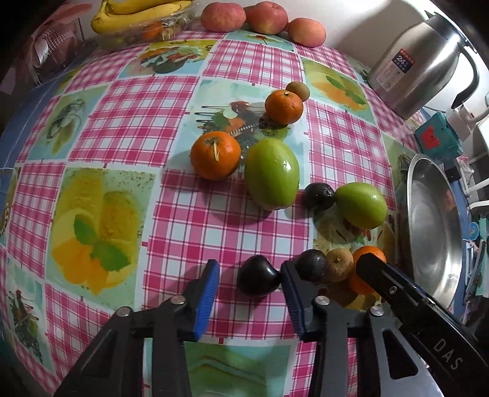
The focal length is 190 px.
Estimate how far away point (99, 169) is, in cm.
12.6
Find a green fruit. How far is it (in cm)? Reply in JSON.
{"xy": [272, 175], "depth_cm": 11.4}
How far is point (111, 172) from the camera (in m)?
0.129
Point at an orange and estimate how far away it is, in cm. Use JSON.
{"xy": [284, 108], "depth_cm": 14.3}
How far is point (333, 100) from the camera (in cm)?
19.2
